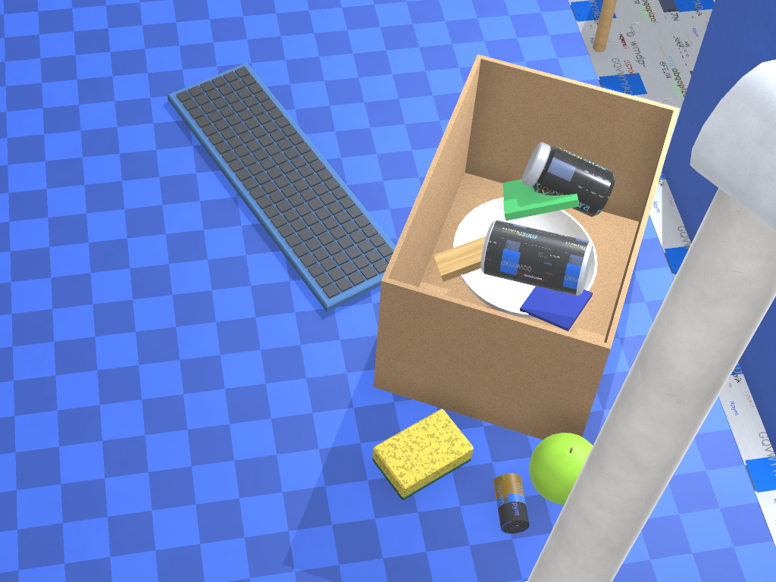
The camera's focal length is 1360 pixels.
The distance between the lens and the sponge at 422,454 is 159 centimetres.
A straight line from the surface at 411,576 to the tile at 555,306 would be 37 centimetres long.
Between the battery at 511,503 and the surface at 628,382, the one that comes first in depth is the surface at 628,382.
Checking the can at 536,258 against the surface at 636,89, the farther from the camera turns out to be the surface at 636,89.
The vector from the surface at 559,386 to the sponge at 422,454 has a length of 18 centimetres.
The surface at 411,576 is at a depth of 153 centimetres.
